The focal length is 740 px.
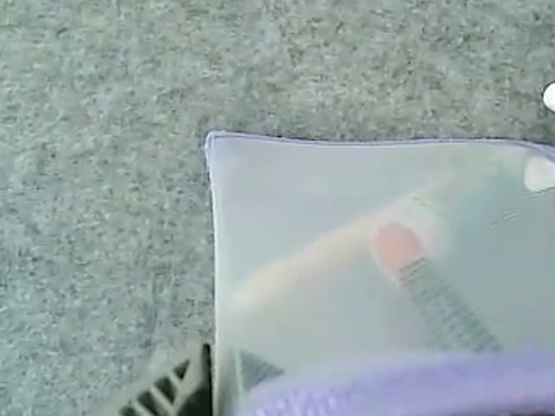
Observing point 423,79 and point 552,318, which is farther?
point 423,79

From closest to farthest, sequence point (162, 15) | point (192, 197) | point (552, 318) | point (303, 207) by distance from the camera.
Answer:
point (552, 318) → point (303, 207) → point (192, 197) → point (162, 15)

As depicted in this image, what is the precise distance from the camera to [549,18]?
31.5 centimetres

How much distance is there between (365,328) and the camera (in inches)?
10.23

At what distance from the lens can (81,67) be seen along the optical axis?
1.059 ft

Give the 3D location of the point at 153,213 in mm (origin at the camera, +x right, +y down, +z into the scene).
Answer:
(-50, 2, 299)

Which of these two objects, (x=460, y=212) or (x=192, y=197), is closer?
(x=460, y=212)

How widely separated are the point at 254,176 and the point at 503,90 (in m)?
0.108

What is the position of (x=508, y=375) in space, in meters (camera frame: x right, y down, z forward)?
(0.030, 0.022, 0.095)

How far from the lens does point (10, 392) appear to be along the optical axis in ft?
0.918

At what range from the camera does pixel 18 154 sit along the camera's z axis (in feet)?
1.022

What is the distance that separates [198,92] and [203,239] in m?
0.065

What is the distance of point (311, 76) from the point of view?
0.314 meters

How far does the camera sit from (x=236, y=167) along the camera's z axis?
0.983 feet

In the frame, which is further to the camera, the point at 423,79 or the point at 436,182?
the point at 423,79

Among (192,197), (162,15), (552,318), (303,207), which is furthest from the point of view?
(162,15)

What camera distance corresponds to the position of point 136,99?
316 mm

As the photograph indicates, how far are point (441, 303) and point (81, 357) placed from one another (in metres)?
0.138

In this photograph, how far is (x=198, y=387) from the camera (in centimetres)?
11.9

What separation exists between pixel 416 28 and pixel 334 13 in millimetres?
35

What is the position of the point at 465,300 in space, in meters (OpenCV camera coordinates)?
(0.066, 0.033, 0.259)

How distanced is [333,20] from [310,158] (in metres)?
0.067

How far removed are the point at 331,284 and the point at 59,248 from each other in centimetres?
11.2
